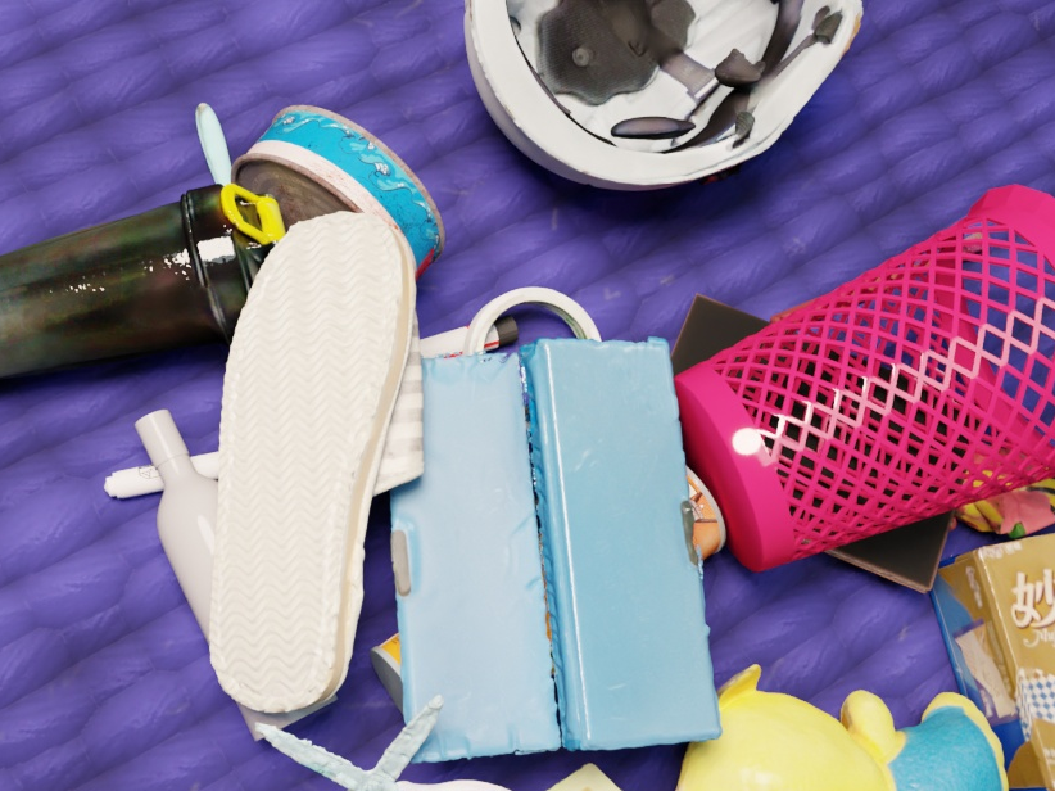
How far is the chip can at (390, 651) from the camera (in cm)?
70.6
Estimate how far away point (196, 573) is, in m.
0.654
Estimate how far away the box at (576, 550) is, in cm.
65.1
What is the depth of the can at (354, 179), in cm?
72.2
